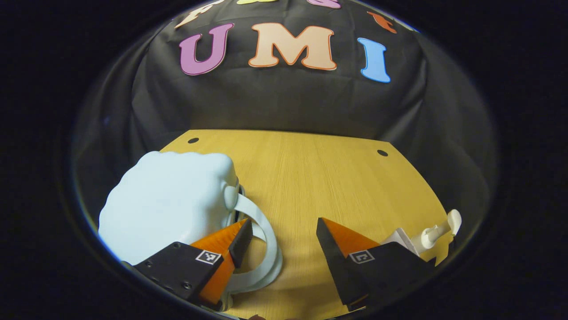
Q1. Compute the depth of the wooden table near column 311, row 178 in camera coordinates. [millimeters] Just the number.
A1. 381

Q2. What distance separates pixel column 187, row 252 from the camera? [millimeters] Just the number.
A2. 60

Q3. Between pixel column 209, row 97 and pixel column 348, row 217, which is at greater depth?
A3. pixel column 209, row 97

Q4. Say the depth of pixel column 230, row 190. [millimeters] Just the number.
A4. 159

